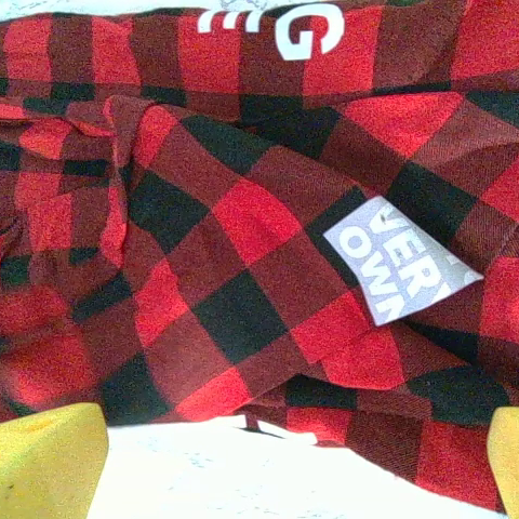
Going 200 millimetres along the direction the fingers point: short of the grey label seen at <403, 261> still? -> no
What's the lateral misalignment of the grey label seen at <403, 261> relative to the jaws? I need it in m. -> right 0.049 metres
